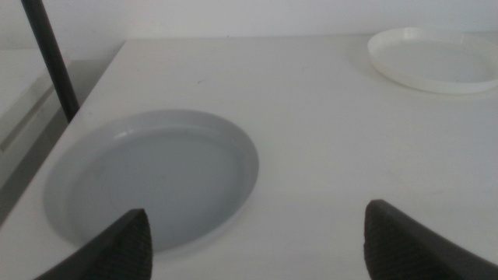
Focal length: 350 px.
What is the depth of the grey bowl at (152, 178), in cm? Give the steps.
True size ≈ 19.2 cm
Opposite edges: (45, 213), (256, 151)
Apparent size = √((256 − 45)² + (213 − 151)²) = 220 px
Depth = focal length × true size ÷ apparent size = 350 × 19.2 ÷ 220 = 30.5 cm
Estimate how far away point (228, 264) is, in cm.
25.6
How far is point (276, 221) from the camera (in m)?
0.29
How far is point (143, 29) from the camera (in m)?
0.60
